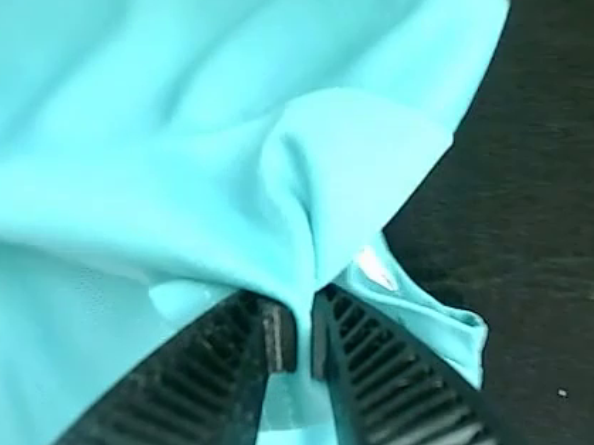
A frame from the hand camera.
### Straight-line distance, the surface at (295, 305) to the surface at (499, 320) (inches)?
5.0

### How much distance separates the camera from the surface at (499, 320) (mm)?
233

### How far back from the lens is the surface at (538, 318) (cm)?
23.1

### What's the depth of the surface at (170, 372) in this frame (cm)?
10.4

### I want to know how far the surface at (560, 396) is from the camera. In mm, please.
239

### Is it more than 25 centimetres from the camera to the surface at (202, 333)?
no

